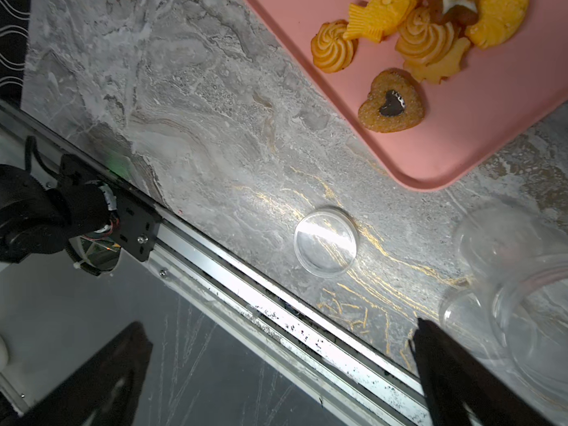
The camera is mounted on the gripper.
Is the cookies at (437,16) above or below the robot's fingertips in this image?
The cookies at (437,16) appears above the robot's fingertips in the image.
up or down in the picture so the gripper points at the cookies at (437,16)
Per the wrist feed, pointing the jaws at the cookies at (437,16) needs a move up.
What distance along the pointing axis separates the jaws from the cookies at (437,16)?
Along where the gripper points, the separation between its tips and the cookies at (437,16) is 15.4 centimetres.
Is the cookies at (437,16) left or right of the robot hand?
With respect to the fingers, the cookies at (437,16) is located on the right.
